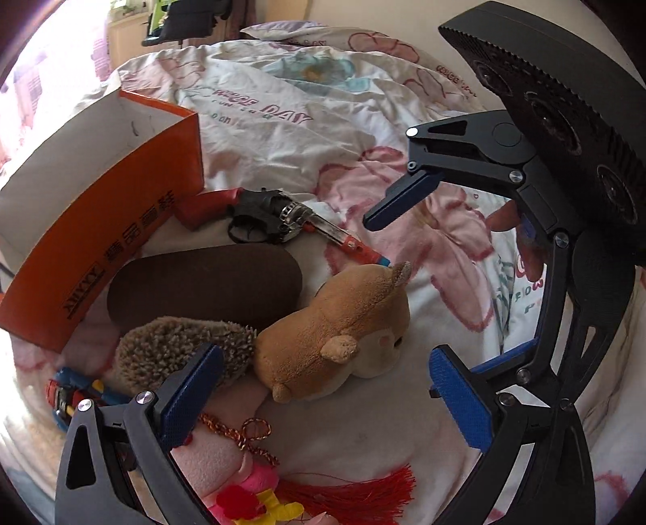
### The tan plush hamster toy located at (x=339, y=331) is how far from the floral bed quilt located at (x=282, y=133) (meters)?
I'd say 0.254 meters.

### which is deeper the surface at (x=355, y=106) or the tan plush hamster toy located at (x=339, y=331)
The surface at (x=355, y=106), it's more distant.

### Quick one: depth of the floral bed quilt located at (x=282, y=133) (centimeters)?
It's roughly 27.0 centimeters from the lens.

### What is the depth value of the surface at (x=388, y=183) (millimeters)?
About 271 millimeters.

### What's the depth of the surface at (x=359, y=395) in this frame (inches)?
6.2 inches or so.

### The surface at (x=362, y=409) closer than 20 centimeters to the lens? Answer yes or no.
yes

